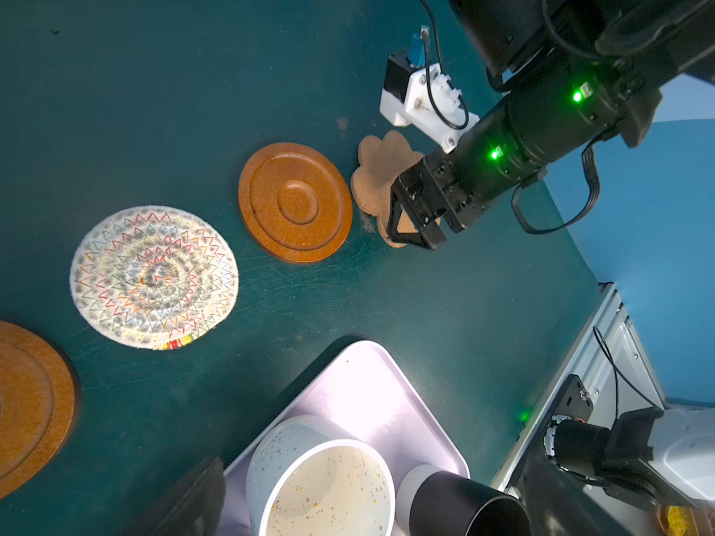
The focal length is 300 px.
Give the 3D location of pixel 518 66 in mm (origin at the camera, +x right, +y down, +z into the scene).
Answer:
(105, -121, 201)

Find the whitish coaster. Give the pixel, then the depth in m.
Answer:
(154,277), 0.237 m

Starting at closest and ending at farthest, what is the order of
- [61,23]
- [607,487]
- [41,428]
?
[41,428] < [61,23] < [607,487]

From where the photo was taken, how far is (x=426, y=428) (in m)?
0.32

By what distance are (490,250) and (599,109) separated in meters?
0.25

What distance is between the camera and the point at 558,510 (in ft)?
0.21

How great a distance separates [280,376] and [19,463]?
0.535 ft

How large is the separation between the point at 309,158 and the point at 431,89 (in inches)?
4.93

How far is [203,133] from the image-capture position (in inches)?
10.97

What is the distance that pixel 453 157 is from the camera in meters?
0.26

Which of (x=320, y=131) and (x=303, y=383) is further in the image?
(x=320, y=131)

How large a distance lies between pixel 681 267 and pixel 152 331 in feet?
2.28

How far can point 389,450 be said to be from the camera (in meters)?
0.29

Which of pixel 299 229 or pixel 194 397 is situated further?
pixel 299 229

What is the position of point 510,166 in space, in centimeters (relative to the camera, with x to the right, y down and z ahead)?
(11.4, -6.9, 22.4)

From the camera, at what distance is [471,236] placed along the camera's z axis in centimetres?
39.8

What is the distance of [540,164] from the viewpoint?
0.713ft

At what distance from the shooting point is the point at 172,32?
28.3cm
